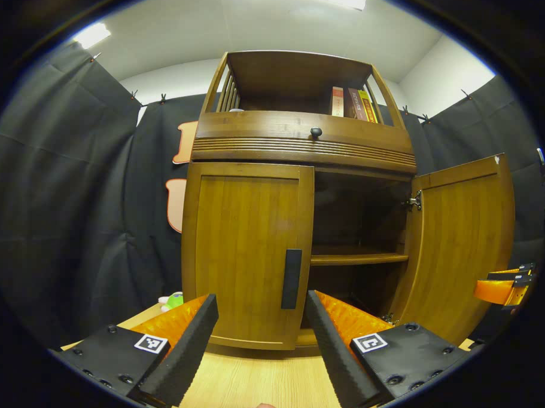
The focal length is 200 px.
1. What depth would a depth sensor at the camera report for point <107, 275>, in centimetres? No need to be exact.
62
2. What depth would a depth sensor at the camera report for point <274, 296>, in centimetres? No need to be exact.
37
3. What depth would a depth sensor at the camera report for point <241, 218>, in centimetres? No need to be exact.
39
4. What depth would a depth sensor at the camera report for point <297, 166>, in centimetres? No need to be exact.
40
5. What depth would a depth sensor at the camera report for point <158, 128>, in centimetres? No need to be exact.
98
